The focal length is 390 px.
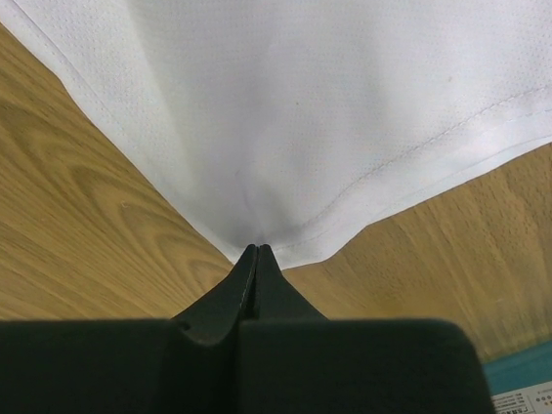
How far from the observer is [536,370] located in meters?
0.228

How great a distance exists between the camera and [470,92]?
0.395ft

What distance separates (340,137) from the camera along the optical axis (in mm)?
129

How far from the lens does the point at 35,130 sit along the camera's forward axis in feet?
0.391

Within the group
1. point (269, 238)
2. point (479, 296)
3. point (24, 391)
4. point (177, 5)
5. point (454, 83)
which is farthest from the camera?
point (479, 296)

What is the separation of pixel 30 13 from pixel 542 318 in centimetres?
27.6

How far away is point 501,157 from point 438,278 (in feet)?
0.241

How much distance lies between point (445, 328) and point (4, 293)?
0.649ft

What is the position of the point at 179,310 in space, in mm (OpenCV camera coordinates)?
(-48, 51, 191)

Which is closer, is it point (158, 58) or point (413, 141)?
point (158, 58)

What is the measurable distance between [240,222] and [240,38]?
0.070m

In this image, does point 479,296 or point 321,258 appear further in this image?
point 479,296

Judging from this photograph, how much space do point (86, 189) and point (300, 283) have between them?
0.331 feet

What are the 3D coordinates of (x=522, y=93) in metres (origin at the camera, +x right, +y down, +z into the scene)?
(0.078, -0.036, 0.121)

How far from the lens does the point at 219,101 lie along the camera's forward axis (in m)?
0.117

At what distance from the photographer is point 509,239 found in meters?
0.173

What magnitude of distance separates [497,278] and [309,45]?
0.510 ft

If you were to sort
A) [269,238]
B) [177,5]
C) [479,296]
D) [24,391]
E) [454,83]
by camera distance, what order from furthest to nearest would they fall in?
[479,296]
[269,238]
[454,83]
[177,5]
[24,391]

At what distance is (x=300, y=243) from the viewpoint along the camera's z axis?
0.160 meters

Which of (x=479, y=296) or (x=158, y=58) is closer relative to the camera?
(x=158, y=58)

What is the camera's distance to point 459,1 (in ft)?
0.335

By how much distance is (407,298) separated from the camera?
19.9cm

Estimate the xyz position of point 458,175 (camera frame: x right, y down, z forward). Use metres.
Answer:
(0.068, -0.012, 0.143)
